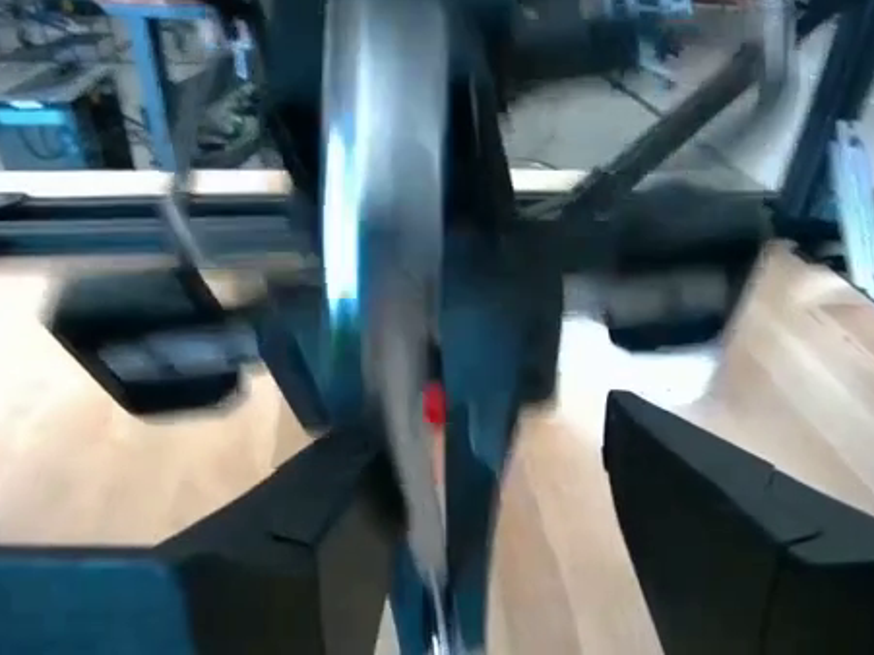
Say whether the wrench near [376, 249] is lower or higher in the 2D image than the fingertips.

higher

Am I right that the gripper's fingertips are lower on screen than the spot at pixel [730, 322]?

yes

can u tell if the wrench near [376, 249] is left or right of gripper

left

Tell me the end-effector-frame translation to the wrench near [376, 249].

left 24 mm, up 29 mm and forward 5 mm

